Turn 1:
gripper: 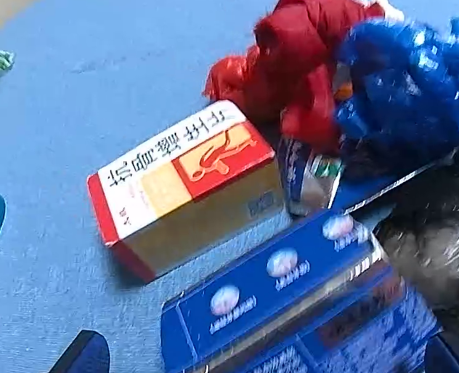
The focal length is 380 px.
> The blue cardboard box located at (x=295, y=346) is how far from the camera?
0.119 metres.
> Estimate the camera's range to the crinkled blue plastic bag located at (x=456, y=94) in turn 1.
0.138 metres.
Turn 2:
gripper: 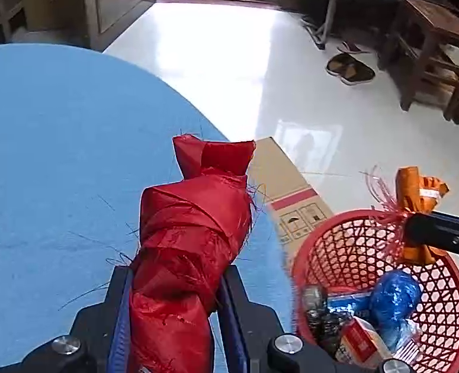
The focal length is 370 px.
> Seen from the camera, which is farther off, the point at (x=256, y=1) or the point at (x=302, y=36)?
The point at (x=256, y=1).
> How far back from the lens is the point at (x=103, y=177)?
0.359 metres.
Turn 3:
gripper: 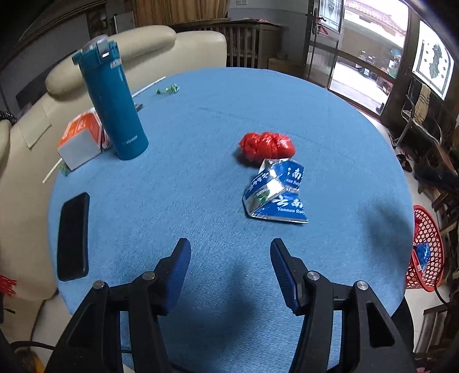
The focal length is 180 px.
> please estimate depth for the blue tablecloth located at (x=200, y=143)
0.300 metres.
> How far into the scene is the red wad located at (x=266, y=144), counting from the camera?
0.234 metres.
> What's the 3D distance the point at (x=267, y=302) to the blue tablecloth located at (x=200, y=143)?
0.265 metres.
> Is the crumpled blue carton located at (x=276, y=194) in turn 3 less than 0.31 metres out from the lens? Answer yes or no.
Yes.
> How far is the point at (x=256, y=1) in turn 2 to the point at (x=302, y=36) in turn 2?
0.614 metres.
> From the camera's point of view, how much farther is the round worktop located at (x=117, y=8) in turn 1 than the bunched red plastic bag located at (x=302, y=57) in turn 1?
0.265 metres.
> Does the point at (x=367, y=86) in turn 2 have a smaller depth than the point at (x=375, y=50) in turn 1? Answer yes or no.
No.
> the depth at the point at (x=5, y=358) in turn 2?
0.222 metres.
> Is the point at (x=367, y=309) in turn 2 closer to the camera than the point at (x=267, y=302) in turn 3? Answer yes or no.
No.
